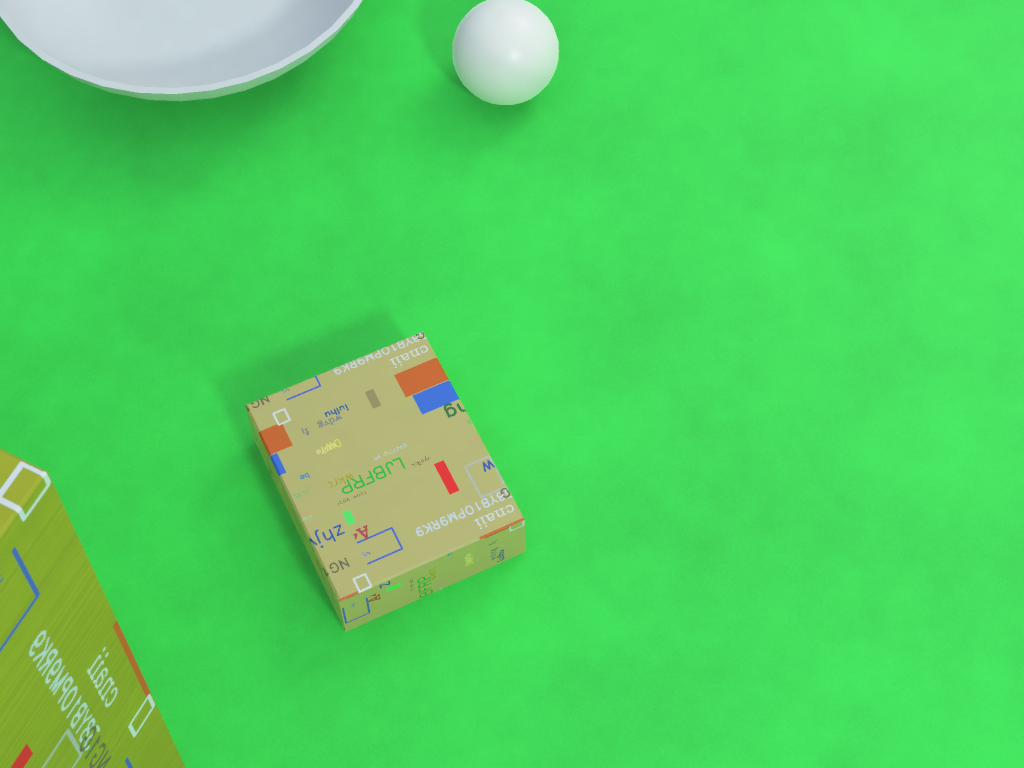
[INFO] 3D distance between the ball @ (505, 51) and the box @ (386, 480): 19 centimetres
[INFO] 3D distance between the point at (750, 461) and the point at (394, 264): 16 centimetres
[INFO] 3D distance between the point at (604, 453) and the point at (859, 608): 11 centimetres
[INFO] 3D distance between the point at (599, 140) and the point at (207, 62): 16 centimetres
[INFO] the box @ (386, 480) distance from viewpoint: 71 centimetres
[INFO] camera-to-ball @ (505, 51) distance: 79 centimetres
